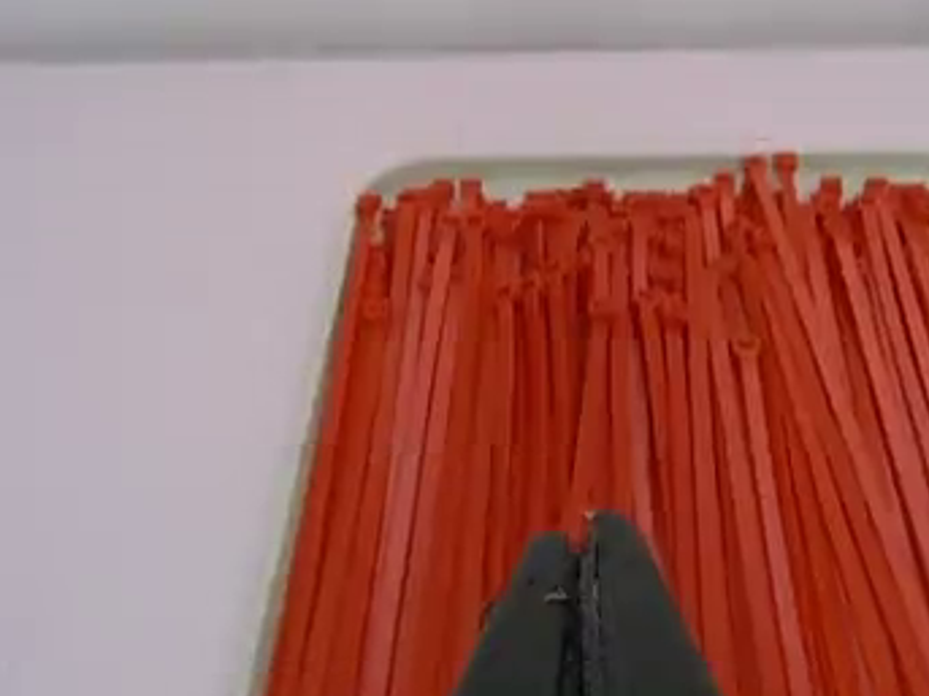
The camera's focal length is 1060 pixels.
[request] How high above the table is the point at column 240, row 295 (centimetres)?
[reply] Its height is 0.0 centimetres.
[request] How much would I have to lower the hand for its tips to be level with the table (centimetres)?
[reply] The drop is 17.3 centimetres.
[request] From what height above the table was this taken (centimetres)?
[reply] It's 25.5 centimetres up.
